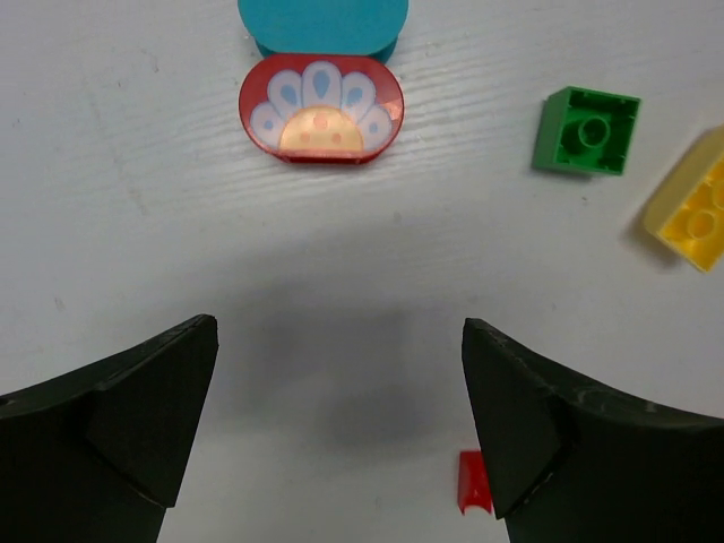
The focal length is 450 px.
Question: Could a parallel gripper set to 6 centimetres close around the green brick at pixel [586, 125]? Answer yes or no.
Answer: yes

